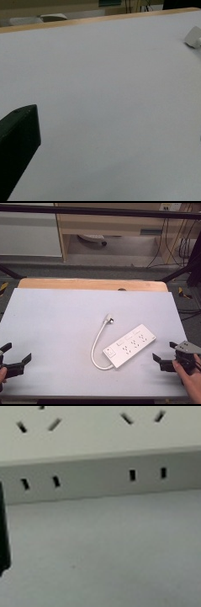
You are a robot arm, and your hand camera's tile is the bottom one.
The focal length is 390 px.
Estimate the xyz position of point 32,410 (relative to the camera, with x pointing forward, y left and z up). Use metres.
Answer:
(0.170, 0.029, 0.042)

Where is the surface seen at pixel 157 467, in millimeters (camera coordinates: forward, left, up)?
(154, -23, 16)

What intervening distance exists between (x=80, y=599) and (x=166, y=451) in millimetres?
63

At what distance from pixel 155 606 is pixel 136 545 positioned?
2.5cm

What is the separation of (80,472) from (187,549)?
5.2 cm

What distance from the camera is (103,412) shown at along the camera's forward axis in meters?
0.164

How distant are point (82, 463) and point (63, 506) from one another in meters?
0.023

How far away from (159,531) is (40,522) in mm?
49

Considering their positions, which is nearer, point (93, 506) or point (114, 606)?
point (114, 606)

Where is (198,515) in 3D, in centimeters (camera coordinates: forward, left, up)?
(15.5, -4.0, -0.4)

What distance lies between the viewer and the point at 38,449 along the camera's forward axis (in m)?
0.156

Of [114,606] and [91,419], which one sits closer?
[114,606]

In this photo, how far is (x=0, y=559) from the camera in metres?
0.092

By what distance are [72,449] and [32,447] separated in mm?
16

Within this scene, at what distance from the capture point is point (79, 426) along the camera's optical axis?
161 mm

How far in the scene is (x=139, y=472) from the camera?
15.7 cm

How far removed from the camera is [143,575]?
0.143 metres

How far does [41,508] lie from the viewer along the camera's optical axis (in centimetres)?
16.9

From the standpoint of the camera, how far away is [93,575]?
14.6 centimetres

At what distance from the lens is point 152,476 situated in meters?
0.158
